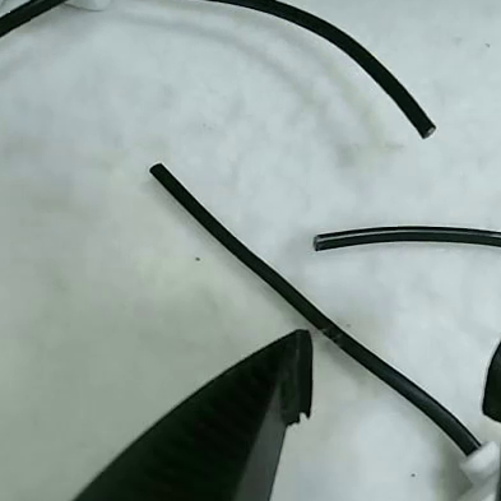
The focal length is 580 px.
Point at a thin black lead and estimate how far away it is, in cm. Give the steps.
Location: (300, 297)
Endpoints: (149, 170), (474, 449)
Apparent size = √((474 - 149)² + (449 - 170)²) = 428 px
True size ≈ 13.6 cm
Distance from the camera = focal length · true size / apparent size = 580 · 13.6 / 428 = 18.4 cm
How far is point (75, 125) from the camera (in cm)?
20.5
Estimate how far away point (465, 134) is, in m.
0.209
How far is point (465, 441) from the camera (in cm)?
16.8
